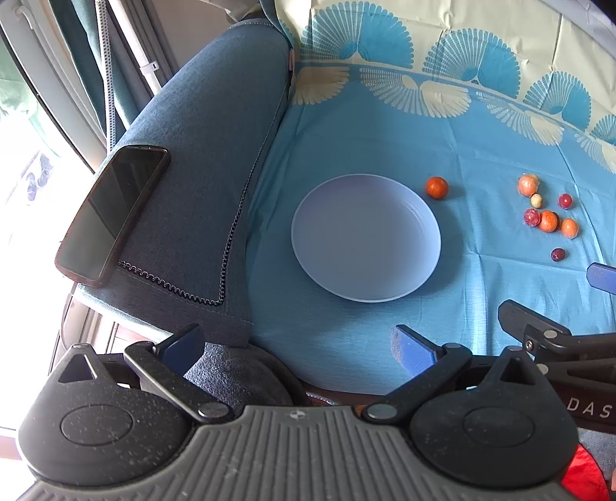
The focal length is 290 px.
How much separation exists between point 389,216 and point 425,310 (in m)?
0.140

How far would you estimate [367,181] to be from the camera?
40.3cm

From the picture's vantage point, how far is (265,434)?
52mm

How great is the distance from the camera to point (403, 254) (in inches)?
14.06

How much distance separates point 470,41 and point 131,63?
2.947 feet

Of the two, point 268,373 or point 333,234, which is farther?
point 333,234

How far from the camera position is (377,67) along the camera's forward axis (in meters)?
0.543

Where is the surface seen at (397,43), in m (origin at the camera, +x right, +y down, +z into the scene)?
(0.220, -0.483, 0.488)

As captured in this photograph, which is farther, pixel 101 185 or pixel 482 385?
pixel 101 185

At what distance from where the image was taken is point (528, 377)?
0.216 ft

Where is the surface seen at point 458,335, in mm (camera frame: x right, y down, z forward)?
(196, 96, 308)

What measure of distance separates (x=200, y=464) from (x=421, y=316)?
33.1 centimetres

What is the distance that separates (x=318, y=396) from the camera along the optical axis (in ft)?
0.996

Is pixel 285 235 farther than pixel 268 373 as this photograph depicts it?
Yes

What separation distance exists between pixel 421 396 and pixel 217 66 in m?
0.504

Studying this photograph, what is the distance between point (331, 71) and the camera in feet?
1.837

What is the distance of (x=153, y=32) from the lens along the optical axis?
62.2 centimetres

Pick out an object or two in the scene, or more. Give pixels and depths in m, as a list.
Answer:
- single orange fruit (437, 188): 0.393 m
- empty pale blue plate (366, 237): 0.377 m
- dark phone (114, 210): 0.235 m
- grey-blue sofa armrest (208, 153): 0.315 m
